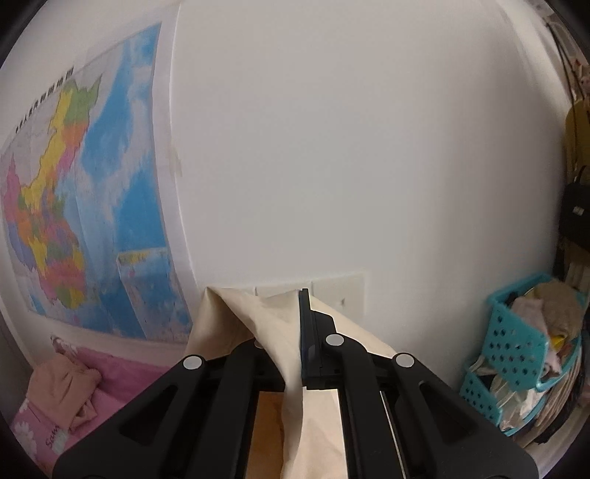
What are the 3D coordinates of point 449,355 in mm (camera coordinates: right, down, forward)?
(346, 266, 378)

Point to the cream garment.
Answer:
[317, 424]

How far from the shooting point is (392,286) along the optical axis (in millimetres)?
333

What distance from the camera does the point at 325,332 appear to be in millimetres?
88

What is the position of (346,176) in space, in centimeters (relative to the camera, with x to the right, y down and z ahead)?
(6.6, -8.2, 29.1)

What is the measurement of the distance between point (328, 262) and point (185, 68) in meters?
0.36

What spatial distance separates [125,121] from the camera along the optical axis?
25.3 centimetres

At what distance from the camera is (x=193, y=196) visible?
0.29m

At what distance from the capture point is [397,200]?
0.30 m

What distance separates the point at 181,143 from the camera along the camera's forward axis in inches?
10.67

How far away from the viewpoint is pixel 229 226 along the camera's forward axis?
0.31 m

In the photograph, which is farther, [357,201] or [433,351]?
[433,351]

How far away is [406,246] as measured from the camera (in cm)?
31.7

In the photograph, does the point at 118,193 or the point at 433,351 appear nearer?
the point at 118,193

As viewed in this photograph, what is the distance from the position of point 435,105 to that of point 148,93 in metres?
0.45

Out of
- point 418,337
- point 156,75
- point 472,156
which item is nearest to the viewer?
point 156,75

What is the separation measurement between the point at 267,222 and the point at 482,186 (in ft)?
1.22

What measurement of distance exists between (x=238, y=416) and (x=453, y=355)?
21.65 inches
